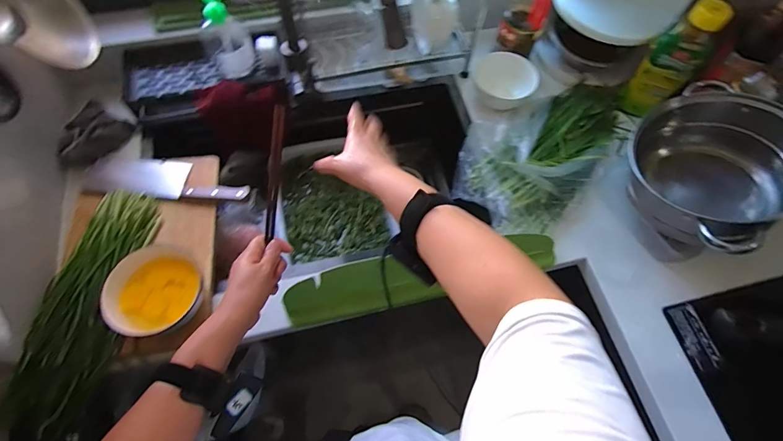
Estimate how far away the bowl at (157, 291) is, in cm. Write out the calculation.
Edge pixels: (100, 295), (202, 295)
Physical size ≈ 15.2 cm
Size in pixels = 202 - 100 = 102 px
Focal length ≈ 400 px
Distance from the camera = focal length · physical size / size in pixels = 400 · 15.2 / 102 = 59.6 cm
